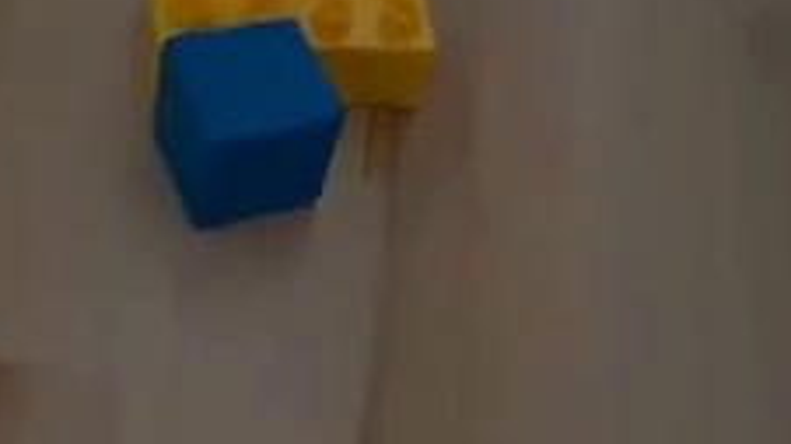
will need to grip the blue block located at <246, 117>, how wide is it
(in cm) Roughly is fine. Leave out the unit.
4
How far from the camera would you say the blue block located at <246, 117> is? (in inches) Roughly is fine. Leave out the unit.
9
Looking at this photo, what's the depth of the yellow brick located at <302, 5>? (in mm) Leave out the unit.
257
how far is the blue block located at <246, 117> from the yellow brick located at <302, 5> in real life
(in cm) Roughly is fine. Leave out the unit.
5
